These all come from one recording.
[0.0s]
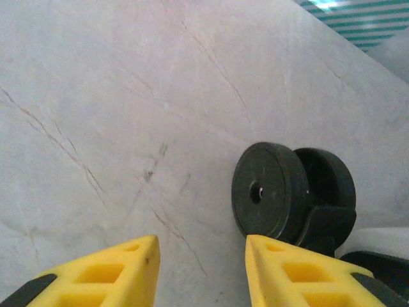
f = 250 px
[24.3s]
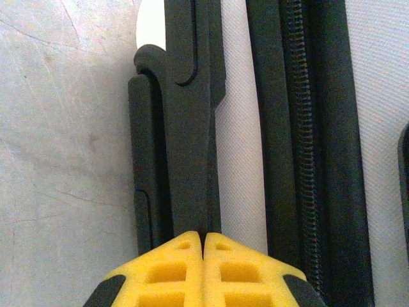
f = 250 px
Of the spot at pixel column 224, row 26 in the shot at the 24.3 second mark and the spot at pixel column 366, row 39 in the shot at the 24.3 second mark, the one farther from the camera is the spot at pixel column 224, row 26 in the shot at the 24.3 second mark.
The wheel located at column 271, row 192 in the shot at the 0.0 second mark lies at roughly 13.7 cm from the camera.
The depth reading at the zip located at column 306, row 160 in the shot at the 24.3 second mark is 8.8 cm.
